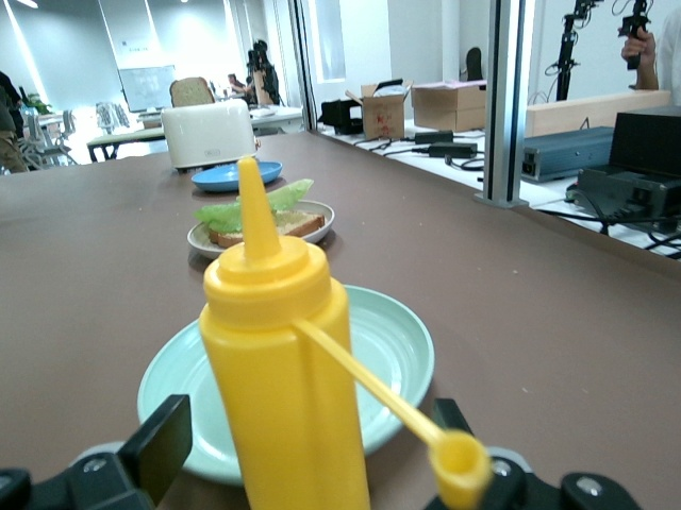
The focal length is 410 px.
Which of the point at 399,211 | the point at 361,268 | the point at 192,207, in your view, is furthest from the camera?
the point at 192,207

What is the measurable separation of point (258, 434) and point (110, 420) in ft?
0.71

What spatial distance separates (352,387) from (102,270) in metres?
0.51

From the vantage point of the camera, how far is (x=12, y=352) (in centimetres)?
37.5

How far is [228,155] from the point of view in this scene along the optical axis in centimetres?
111.4

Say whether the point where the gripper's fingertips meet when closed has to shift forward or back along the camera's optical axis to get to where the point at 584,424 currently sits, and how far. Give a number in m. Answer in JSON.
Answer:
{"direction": "forward", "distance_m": 0.076}

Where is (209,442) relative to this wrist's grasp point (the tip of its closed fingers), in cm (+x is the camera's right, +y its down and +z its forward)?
(-6.8, 4.9, 7.6)

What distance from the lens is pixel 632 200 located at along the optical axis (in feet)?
1.64

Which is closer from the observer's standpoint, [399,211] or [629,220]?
[629,220]

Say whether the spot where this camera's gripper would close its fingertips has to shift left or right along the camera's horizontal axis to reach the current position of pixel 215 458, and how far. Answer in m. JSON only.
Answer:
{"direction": "left", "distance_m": 0.060}

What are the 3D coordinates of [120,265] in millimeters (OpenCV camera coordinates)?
(-296, 11, 545)

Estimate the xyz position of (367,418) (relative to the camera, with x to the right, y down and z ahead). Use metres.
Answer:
(0.015, 0.098, 0.249)

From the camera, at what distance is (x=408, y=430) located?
24.9 centimetres

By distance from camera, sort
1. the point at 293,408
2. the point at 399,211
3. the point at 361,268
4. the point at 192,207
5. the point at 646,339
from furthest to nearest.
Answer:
the point at 192,207 → the point at 399,211 → the point at 361,268 → the point at 646,339 → the point at 293,408

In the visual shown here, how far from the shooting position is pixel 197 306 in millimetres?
419

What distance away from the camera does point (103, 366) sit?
341 mm

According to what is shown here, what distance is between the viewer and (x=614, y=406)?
25.0 cm

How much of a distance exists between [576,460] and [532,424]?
0.03m

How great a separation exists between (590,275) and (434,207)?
269mm

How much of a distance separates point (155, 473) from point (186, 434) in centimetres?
2.5

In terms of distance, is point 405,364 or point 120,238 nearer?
point 405,364

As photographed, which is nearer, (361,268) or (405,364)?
(405,364)

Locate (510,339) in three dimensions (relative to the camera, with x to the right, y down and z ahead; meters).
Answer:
(0.130, 0.064, 0.320)

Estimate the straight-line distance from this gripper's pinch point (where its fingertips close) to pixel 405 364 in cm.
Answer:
13.0

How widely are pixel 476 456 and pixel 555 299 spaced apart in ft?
1.06

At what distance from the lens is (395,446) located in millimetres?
240

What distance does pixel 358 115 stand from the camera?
4.946 ft
